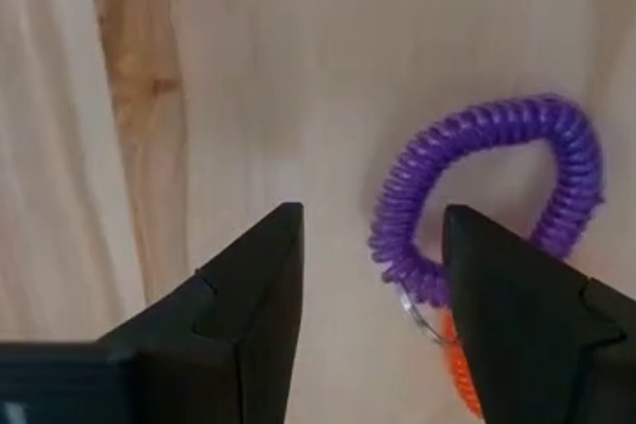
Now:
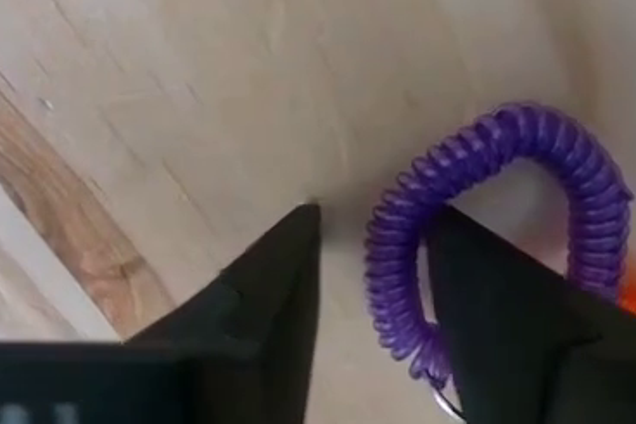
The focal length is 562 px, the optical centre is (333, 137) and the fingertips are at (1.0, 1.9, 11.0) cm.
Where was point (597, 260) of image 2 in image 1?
[555, 236]
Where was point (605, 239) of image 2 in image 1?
[568, 224]
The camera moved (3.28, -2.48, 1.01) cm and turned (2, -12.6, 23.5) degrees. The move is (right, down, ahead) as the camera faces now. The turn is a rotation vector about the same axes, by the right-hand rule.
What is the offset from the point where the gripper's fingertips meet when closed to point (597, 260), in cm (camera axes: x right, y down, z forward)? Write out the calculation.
Same point in image 1: (555, 236)
Lens distortion: small
With the camera's turn undone = (555, 236) rotated by (-2, 12.6, -23.5) degrees = (742, 133)
Shift in x = 742 - 597 = 145 px
Pixels from centre = 742 - 333 = 409 px
Depth = (focal length × move right - pixels from centre × move ahead) / shift = (562 × 3.28 - 409 × 1.01) / 145 = (1843.36 - 413.09) / 145 = 1430.27 / 145 = 9.9 cm
Right of the camera = (x - centre x) × depth / focal length = (597 - 333) × 9.9 / 562 = 4.7 cm
Down from the camera = (y - centre y) × depth / focal length = (260 - 137) × 9.9 / 562 = 2.2 cm
From the fingertips = (right, down, depth) - fingertips = (4.7, 2.2, 9.9) - (1.0, 1.9, 11.0) = (3.7, 0.3, -1.1) cm
Would closing now pinch that exact spot? maybe
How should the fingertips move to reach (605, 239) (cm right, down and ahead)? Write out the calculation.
Same point in image 1: (568, 224)
Lens distortion: small
With the camera's turn undone = (568, 224) rotated by (-2, 12.6, -23.5) degrees = (751, 114)
Shift in x = 751 - 605 = 146 px
Pixels from centre = 751 - 333 = 418 px
Depth = (focal length × move right - pixels from centre × move ahead) / shift = (562 × 3.28 - 418 × 1.01) / 146 = (1843.36 - 422.18) / 146 = 1421.18 / 146 = 9.7 cm
Right of the camera = (x - centre x) × depth / focal length = (605 - 333) × 9.7 / 562 = 4.7 cm
Down from the camera = (y - centre y) × depth / focal length = (239 - 137) × 9.7 / 562 = 1.8 cm
From the fingertips = (right, down, depth) - fingertips = (4.7, 1.8, 9.7) - (1.0, 1.9, 11.0) = (3.7, -0.1, -1.3) cm
Would closing now pinch that exact spot? maybe
